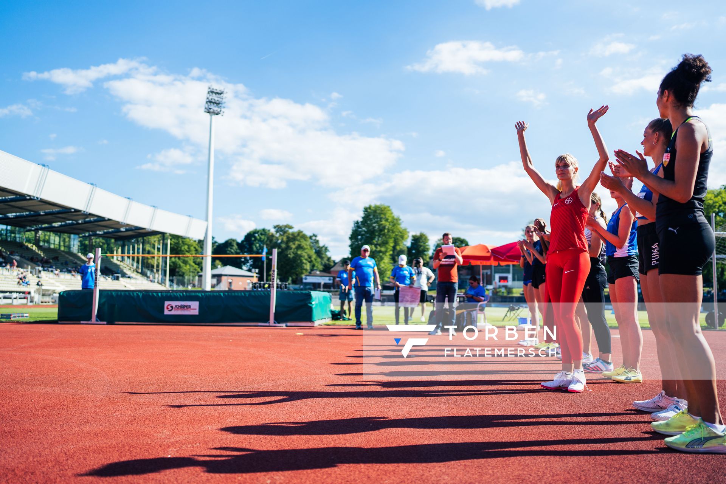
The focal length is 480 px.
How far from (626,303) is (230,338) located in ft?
23.2

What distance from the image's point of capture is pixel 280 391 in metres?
4.33

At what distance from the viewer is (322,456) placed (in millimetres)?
2592

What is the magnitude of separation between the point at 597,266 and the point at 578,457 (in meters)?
3.53

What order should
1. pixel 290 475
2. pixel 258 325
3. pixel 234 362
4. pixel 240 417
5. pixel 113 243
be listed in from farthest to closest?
pixel 113 243, pixel 258 325, pixel 234 362, pixel 240 417, pixel 290 475

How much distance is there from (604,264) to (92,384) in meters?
6.56

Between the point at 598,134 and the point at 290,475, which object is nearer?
the point at 290,475

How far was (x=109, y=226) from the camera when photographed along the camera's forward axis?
46.2 metres

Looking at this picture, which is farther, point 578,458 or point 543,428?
point 543,428

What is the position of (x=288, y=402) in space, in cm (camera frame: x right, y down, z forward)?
(-61, 130, 389)

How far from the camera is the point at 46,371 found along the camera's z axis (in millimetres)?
5312

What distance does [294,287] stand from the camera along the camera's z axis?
245 feet

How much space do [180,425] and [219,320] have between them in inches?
422

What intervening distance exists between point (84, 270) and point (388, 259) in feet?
193

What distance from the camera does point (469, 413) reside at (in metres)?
3.56

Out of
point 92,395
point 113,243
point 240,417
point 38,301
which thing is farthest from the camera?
point 113,243

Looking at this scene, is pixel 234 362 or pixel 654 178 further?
pixel 234 362

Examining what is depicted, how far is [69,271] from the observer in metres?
44.2

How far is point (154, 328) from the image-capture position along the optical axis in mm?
12203

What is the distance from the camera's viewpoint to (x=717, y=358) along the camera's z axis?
261 inches

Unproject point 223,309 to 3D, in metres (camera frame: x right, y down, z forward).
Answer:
(-3.94, 1.91, 13.50)

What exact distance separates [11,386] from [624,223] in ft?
19.4

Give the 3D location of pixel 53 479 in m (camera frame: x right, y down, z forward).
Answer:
(-1.47, 1.13, 2.28)
